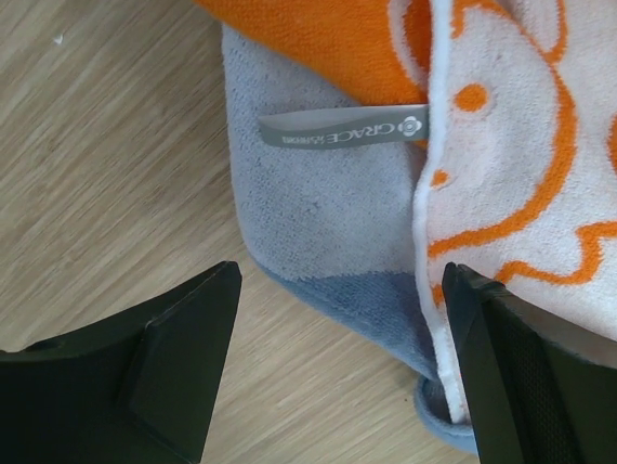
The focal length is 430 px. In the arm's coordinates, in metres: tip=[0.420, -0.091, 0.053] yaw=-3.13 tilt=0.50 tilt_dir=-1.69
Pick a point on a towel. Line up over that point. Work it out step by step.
Towel: at (549, 66)
Where the gripper would land: (337, 242)
Gap right in the image ≈ 0.065 m
Gap up in the image ≈ 0.067 m
Image right, in the arm's axes = (cos(yaw), sin(yaw)) = (cos(-3.13), sin(-3.13)) = (-1.000, -0.012)
Image up, in the arm's axes = (-sin(yaw), cos(yaw)) = (0.012, -1.000)
Move = gap right * image right + gap up * image up = 0.065 * (-1.000, -0.012) + 0.067 * (0.012, -1.000) = (-0.064, -0.068) m
Goal = tip + move = (0.420, -0.091) + (-0.064, -0.068) = (0.356, -0.159) m
Length of the move = sqrt((-0.064)^2 + (-0.068)^2) = 0.093 m
Lined up to begin with (within 0.02 m)? 0.093 >= 0.02, so no
